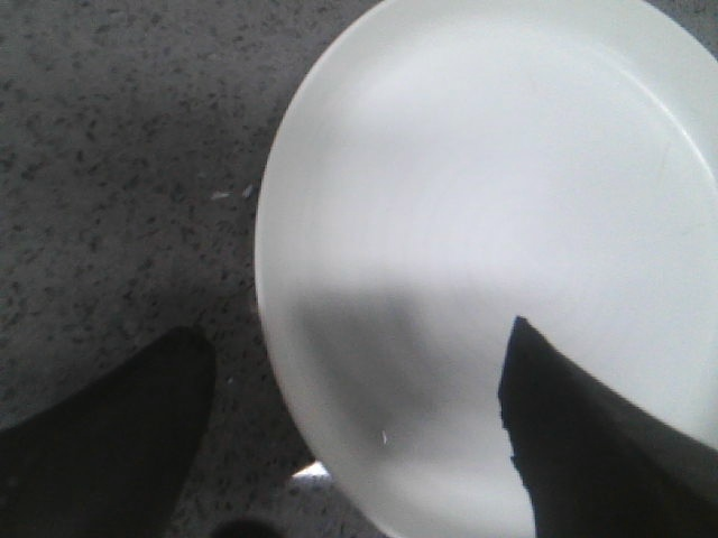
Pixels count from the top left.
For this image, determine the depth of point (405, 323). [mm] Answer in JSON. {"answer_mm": 175}
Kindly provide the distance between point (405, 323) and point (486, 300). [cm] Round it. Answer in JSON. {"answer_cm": 3}
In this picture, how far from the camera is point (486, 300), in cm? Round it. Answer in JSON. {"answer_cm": 18}
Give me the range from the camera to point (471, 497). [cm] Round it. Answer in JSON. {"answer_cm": 17}
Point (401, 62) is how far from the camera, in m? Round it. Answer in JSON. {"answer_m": 0.18}
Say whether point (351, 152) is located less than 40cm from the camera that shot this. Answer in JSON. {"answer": true}
